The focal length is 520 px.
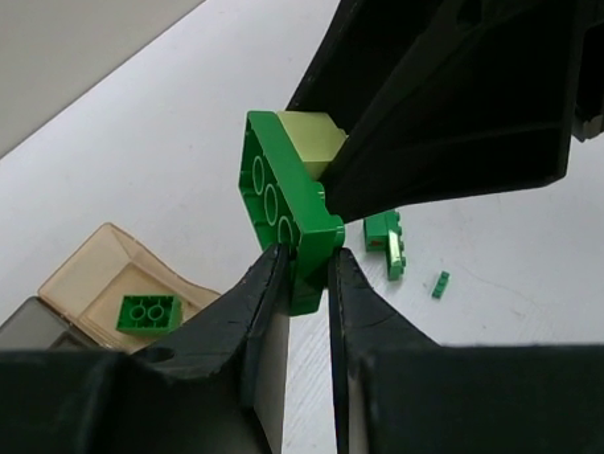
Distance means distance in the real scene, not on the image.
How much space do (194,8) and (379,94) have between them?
0.64 m

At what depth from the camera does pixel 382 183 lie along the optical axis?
158mm

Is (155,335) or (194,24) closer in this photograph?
(155,335)

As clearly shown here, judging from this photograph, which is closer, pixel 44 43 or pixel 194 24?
pixel 44 43

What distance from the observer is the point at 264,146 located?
0.522 feet

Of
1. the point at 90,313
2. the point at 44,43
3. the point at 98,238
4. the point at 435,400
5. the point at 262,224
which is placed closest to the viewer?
the point at 435,400

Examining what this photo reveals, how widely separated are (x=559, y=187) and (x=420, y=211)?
0.15m

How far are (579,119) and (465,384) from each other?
0.466ft

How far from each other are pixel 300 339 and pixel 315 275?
0.33 meters

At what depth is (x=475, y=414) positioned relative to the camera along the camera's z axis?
0.103ft

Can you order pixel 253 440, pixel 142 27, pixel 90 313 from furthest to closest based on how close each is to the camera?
1. pixel 142 27
2. pixel 90 313
3. pixel 253 440

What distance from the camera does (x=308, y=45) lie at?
654mm

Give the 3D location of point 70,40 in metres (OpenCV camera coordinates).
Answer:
(-0.255, -0.206, 0.571)

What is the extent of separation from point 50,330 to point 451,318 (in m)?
0.35

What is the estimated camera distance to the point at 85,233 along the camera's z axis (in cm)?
52.4

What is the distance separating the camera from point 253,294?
4.21 inches

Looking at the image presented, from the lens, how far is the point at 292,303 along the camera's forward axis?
14.4 centimetres

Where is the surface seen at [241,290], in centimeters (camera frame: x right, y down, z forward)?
(-1.2, 1.3, 10.9)

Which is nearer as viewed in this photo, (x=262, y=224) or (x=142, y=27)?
(x=262, y=224)

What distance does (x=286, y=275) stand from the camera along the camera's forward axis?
0.440 feet

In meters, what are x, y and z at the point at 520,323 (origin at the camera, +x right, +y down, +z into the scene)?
(0.196, 0.086, 0.458)

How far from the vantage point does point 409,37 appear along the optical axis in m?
0.17

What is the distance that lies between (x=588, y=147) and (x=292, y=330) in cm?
38.4
